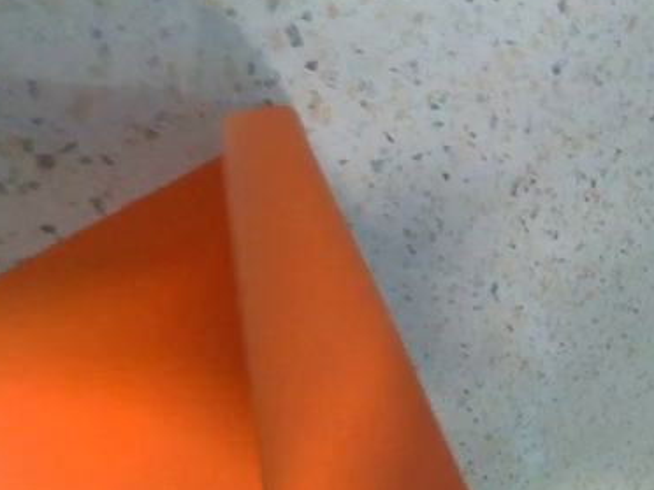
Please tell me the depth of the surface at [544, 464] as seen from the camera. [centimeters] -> 27.9 centimeters
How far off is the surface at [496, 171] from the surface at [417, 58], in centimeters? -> 4.9 centimeters
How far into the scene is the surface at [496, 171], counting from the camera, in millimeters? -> 207 millimeters
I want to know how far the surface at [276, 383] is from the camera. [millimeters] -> 158 millimeters
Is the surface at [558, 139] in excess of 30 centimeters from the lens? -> no
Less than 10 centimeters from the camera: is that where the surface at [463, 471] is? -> no
